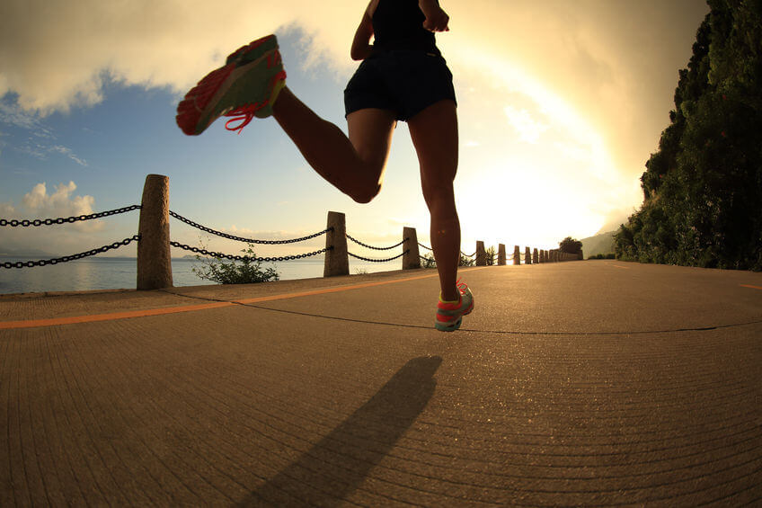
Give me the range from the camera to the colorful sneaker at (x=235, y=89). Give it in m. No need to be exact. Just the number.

0.88

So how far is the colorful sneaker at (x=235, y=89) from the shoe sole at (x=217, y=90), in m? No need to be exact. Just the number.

0.04

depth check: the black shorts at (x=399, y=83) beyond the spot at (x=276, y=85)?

yep

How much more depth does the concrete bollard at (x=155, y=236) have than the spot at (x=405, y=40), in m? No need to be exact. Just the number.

1.56

